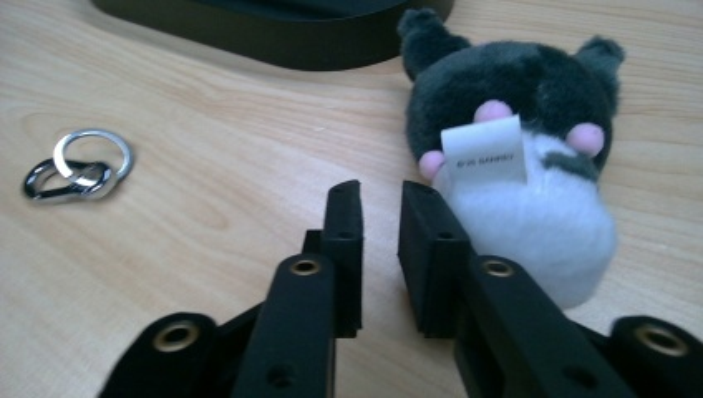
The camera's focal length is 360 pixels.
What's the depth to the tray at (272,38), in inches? It's roughly 7.4 in from the lens.
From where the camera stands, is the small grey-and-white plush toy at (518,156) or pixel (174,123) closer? That's the small grey-and-white plush toy at (518,156).
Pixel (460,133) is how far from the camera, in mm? 85 mm from the camera.
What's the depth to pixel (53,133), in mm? Looks like 194 mm.
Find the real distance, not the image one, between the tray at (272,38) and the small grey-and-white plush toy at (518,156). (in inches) I'd say 6.0 in.
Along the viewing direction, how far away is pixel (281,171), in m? About 0.164 m from the camera.
